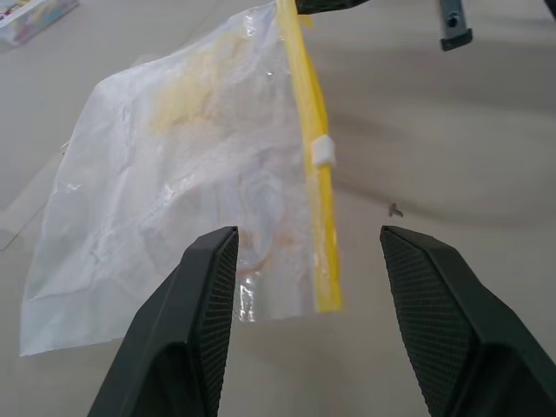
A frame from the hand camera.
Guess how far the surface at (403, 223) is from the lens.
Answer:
Depth: 156 mm.
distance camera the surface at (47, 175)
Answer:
221 mm.
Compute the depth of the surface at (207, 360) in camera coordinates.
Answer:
I'd say 64 mm.
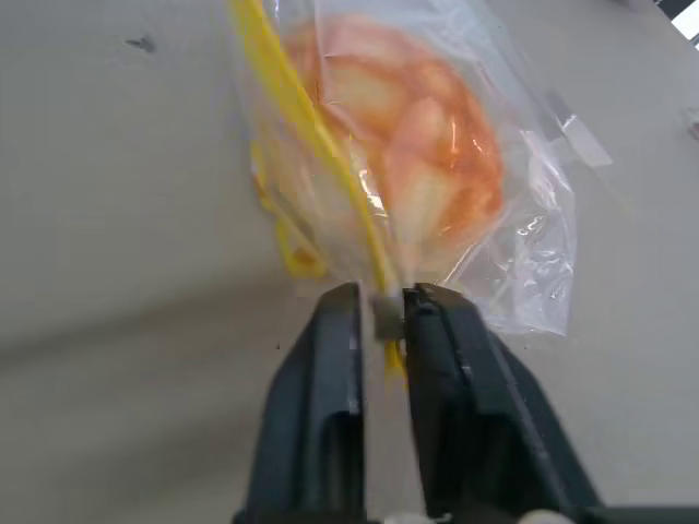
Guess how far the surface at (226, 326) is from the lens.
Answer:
Depth: 112 mm.
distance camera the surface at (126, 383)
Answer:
98 mm.
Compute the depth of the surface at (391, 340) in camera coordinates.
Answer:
I'd say 92 mm.
